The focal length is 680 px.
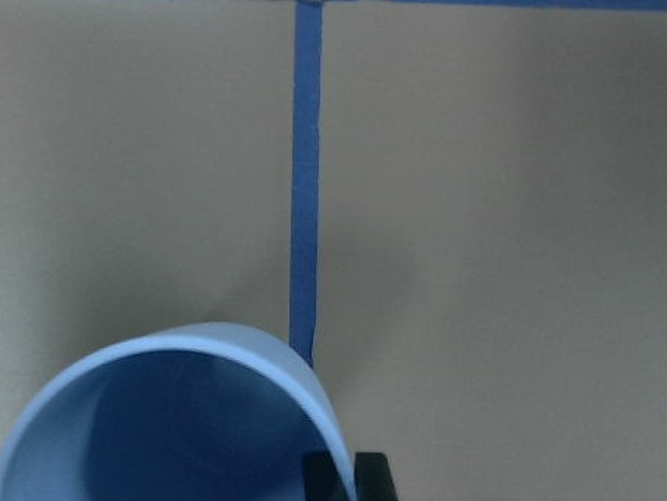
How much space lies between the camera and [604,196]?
260mm

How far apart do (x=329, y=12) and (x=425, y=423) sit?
155 mm

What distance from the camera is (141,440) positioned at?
21.6 cm

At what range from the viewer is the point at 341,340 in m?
0.25

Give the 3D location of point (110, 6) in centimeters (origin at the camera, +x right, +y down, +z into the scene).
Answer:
(-8.0, -8.7, 23.9)

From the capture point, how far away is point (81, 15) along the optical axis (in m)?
0.24

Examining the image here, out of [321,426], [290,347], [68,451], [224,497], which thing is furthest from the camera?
[290,347]

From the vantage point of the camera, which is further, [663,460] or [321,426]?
[663,460]

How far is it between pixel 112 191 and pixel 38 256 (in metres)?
0.04

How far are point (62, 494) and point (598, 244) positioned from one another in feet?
0.66

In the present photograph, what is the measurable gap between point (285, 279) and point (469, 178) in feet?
0.25

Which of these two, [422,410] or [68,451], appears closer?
[68,451]

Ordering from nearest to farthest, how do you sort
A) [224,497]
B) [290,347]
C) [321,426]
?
[321,426] → [224,497] → [290,347]

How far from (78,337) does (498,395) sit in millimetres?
156

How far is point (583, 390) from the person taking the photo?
0.857 feet

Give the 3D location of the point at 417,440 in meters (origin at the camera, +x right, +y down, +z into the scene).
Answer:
(0.031, 0.070, 0.255)

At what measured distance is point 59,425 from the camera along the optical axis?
0.542ft

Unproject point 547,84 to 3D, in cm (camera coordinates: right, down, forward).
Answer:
(7.9, -6.2, 25.7)

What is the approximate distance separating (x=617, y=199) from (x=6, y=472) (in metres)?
0.22

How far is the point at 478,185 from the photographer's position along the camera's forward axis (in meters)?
0.26

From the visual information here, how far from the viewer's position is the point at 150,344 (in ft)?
0.46

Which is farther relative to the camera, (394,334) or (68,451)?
(394,334)

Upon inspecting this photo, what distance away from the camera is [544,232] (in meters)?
0.26
